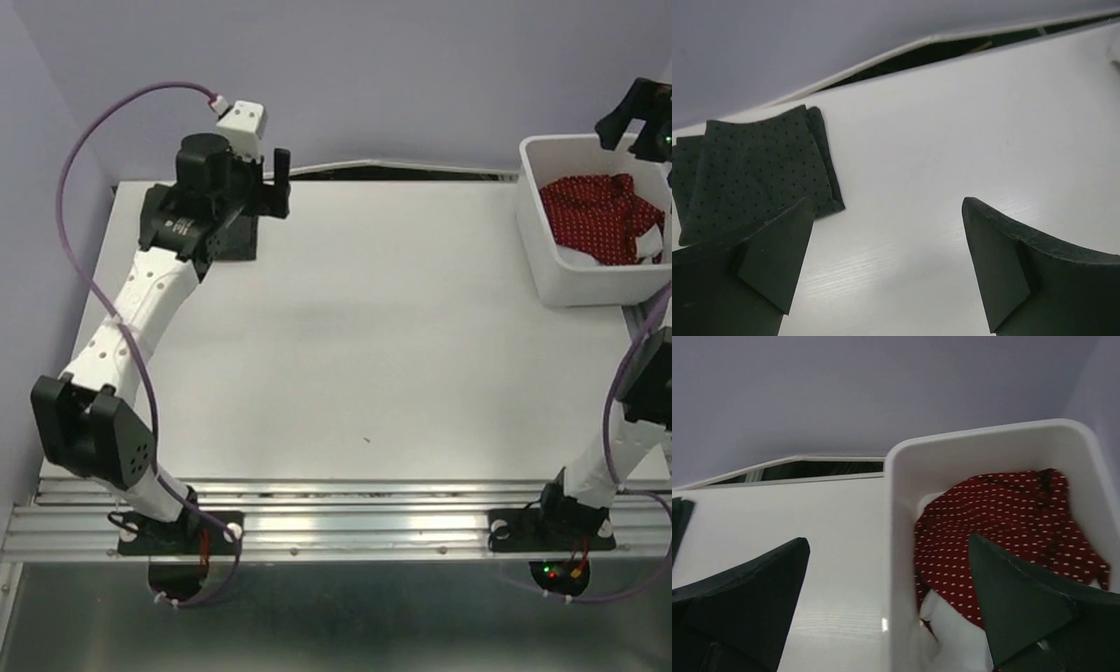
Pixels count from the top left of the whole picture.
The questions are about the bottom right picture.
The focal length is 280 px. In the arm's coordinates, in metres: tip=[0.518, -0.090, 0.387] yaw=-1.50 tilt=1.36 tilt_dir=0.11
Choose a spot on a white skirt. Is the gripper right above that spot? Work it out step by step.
White skirt: pixel (952, 644)
Spot straight below the gripper: (936, 609)
Offset right in the picture ≈ 0.017 m
Offset up in the picture ≈ -0.045 m
Picture right, in the arm's axes = (cos(yaw), sin(yaw)) = (cos(-1.50), sin(-1.50)) = (0.071, -0.997)
Picture up, in the arm's axes = (-sin(yaw), cos(yaw)) = (0.997, 0.071)
Move = offset right × picture right + offset up × picture up = 0.017 × (0.071, -0.997) + (-0.045) × (0.997, 0.071) = (-0.044, -0.020) m
Target = tip + move = (0.518, -0.090) + (-0.044, -0.020) = (0.474, -0.110) m
Length of the move = √((-0.044)² + (-0.020)²) = 0.048 m
Lined up (within 0.02 m)? 0.048 ≥ 0.02, so no
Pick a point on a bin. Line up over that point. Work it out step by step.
Bin: pixel (899, 546)
Spot straight below the gripper: (936, 609)
Offset right in the picture ≈ -0.041 m
Offset up in the picture ≈ 0.079 m
Picture right, in the arm's axes = (cos(yaw), sin(yaw)) = (cos(-1.50), sin(-1.50)) = (0.071, -0.997)
Picture up, in the arm's axes = (-sin(yaw), cos(yaw)) = (0.997, 0.071)
Move = offset right × picture right + offset up × picture up = -0.041 × (0.071, -0.997) + 0.079 × (0.997, 0.071) = (0.076, 0.046) m
Target = tip + move = (0.518, -0.090) + (0.076, 0.046) = (0.594, -0.044) m
Length of the move = √(0.076² + 0.046²) = 0.089 m
Lined up before moving (within 0.02 m)? 0.089 ≥ 0.02, so no
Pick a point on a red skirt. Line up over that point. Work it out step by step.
Red skirt: pixel (1001, 525)
Spot straight below the gripper: (936, 609)
Offset right in the picture ≈ 0.109 m
Offset up in the picture ≈ 0.119 m
Picture right, in the arm's axes = (cos(yaw), sin(yaw)) = (cos(-1.50), sin(-1.50)) = (0.071, -0.997)
Picture up, in the arm's axes = (-sin(yaw), cos(yaw)) = (0.997, 0.071)
Move = offset right × picture right + offset up × picture up = 0.109 × (0.071, -0.997) + 0.119 × (0.997, 0.071) = (0.126, -0.100) m
Target = tip + move = (0.518, -0.090) + (0.126, -0.100) = (0.644, -0.190) m
Length of the move = √(0.126² + (-0.100)²) = 0.161 m
Lined up before moving (within 0.02 m)? 0.161 ≥ 0.02, so no
